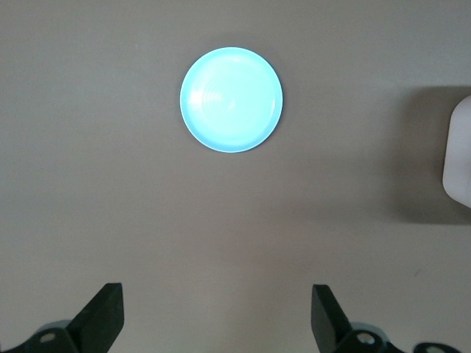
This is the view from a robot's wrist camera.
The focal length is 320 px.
> To pick up the light blue plate, how wide is it across?
a. 18.5 cm
b. 8.8 cm
a
